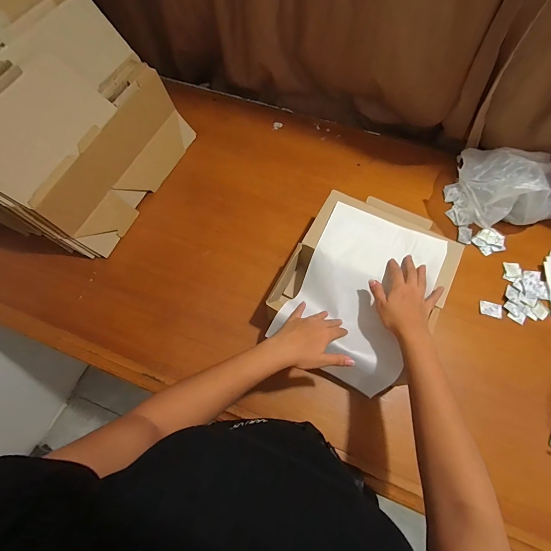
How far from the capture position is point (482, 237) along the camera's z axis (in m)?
0.674

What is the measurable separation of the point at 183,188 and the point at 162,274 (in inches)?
9.08

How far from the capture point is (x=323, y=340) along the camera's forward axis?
447mm

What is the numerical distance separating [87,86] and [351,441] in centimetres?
86.0

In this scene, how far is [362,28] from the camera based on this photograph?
618 millimetres

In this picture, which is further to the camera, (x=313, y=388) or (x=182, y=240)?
(x=182, y=240)

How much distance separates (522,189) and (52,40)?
3.075ft

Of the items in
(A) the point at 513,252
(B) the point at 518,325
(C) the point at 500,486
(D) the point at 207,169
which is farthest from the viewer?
(D) the point at 207,169

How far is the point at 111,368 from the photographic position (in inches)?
23.76

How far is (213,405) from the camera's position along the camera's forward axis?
0.379m

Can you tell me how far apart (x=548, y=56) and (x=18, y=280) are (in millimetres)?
1127

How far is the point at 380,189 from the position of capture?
74.3 cm

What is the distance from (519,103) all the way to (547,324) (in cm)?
43.5

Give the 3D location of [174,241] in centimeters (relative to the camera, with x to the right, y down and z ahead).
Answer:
(-23.1, -7.8, 69.7)

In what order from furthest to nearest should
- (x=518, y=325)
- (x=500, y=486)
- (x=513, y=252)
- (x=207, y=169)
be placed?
(x=207, y=169) > (x=513, y=252) > (x=518, y=325) > (x=500, y=486)

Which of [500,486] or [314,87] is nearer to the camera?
[500,486]

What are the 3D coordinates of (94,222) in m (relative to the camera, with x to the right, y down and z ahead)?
(-0.397, -0.117, 0.667)

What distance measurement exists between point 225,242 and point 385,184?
41.6 cm

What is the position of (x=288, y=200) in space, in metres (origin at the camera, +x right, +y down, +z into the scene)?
(0.031, -0.185, 0.748)

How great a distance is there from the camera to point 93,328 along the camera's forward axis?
2.107ft

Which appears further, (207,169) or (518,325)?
(207,169)

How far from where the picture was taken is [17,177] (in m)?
0.540

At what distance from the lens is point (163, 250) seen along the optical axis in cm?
69.3
